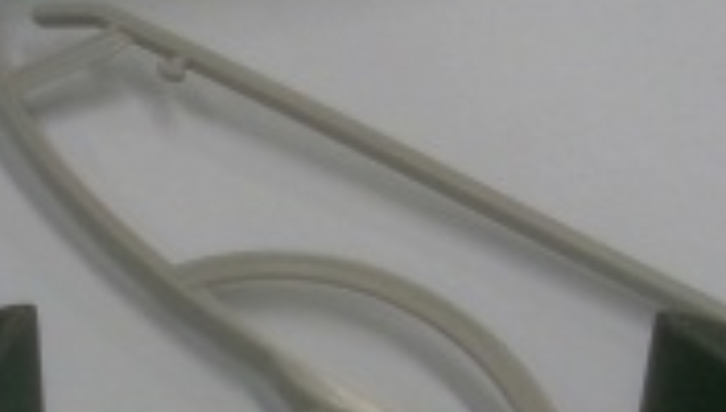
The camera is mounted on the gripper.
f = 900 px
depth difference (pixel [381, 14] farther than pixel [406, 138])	2.5 in.
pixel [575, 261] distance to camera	11.2 in.
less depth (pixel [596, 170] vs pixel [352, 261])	Pixel [352, 261].
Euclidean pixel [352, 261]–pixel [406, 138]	2.8 in.
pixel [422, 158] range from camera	12.0 in.
